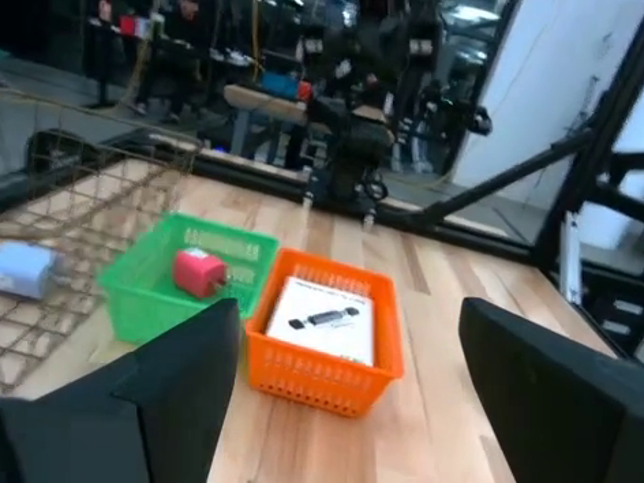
Would moving the gripper 5 in in its pointing direction leave it still before the pale blue block @ (21, 264)? True or false?
Answer: True
How long is a straight line from the fingertips to the green plastic basket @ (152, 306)?
Answer: 9.5 in
If you want to line up with the pale blue block @ (21, 264), is it a left or a right move?
Answer: Left
